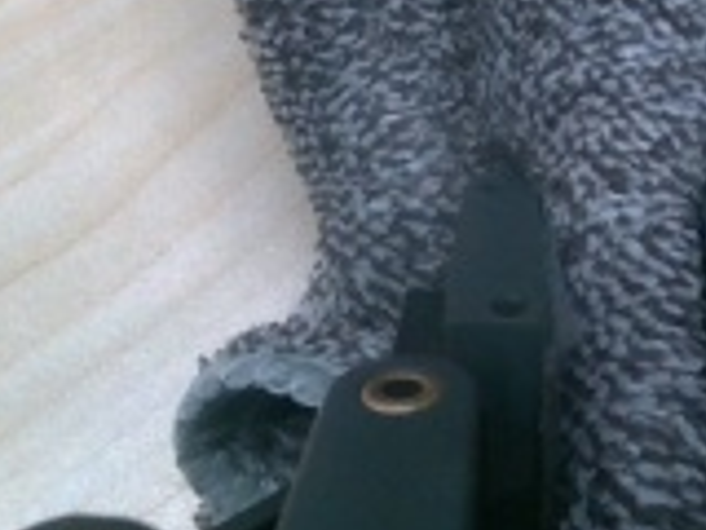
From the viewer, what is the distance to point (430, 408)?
2.58 inches

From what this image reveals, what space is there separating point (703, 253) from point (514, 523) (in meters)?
0.03

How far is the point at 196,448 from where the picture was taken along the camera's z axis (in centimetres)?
9.6

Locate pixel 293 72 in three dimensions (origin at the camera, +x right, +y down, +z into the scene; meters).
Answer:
(-0.005, -0.018, 0.092)

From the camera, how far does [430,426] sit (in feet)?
0.21

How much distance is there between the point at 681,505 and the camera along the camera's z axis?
71 mm

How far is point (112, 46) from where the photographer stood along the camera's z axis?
141 millimetres

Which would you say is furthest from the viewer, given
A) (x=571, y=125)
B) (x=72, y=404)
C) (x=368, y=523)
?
(x=72, y=404)

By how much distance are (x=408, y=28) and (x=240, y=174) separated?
49mm

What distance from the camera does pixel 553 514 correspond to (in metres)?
0.08

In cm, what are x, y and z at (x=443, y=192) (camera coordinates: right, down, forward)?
(0.9, -0.7, 9.0)

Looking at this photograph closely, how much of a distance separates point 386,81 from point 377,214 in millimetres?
13

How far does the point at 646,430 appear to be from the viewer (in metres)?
0.07

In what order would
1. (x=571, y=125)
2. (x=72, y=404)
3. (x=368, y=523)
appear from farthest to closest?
1. (x=72, y=404)
2. (x=571, y=125)
3. (x=368, y=523)

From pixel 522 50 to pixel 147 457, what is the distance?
7.0cm

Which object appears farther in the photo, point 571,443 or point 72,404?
point 72,404

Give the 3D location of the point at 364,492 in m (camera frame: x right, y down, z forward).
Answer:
(0.001, 0.014, 0.060)

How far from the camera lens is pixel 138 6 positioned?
0.469 ft

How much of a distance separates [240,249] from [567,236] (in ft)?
0.20

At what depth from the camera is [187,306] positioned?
0.13 metres

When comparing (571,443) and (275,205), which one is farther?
(275,205)
